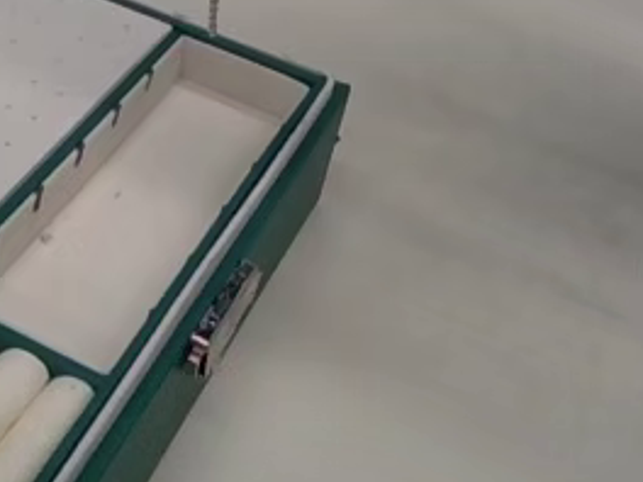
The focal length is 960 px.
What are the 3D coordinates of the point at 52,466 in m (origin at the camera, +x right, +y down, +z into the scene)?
(-0.060, 0.050, 0.211)

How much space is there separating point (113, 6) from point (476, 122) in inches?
6.90

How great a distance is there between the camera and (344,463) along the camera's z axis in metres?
0.30

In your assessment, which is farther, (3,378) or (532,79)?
(532,79)

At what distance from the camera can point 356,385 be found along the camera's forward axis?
32.3 centimetres

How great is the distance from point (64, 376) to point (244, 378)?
94mm

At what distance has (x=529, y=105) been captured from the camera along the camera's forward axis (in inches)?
17.65

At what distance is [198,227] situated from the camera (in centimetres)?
29.2

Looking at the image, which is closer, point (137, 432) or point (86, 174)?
point (137, 432)

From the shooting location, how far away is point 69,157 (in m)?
0.28

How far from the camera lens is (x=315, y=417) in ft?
1.02

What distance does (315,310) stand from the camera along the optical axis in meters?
0.34

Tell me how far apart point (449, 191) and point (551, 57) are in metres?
0.12

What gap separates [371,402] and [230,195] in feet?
0.27

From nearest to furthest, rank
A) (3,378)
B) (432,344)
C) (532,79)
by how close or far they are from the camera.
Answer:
(3,378), (432,344), (532,79)

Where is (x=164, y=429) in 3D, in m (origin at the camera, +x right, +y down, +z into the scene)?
(-0.045, 0.053, 0.272)

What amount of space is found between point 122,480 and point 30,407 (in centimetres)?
3.4

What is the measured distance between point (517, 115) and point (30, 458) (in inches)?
11.55

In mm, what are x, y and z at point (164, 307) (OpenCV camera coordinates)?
(-41, 17, 250)

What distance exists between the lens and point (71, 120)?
29.2cm

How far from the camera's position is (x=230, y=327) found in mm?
270

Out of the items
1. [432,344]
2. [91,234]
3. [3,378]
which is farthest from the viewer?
[432,344]
